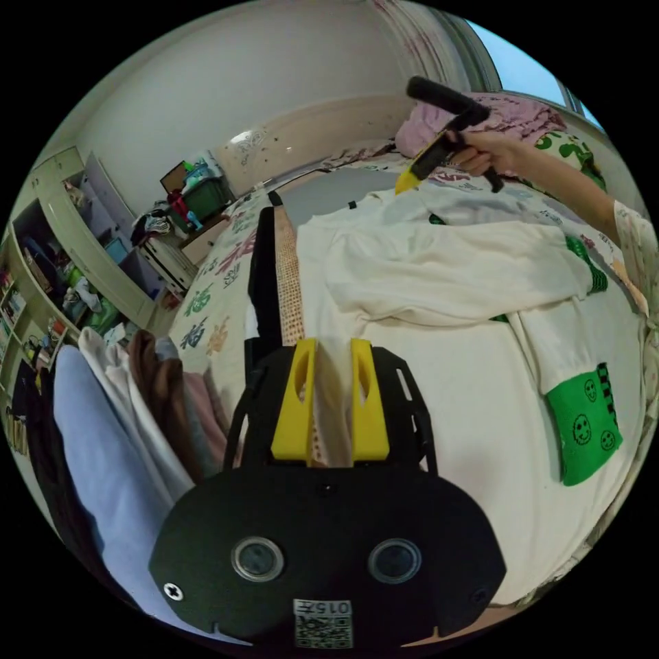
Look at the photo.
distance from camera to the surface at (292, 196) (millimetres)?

1171 mm

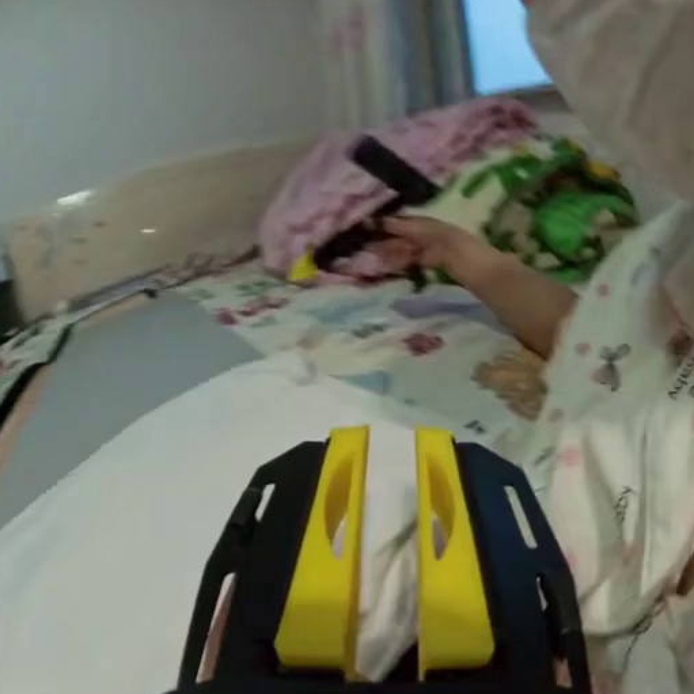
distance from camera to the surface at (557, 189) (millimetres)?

1315 mm

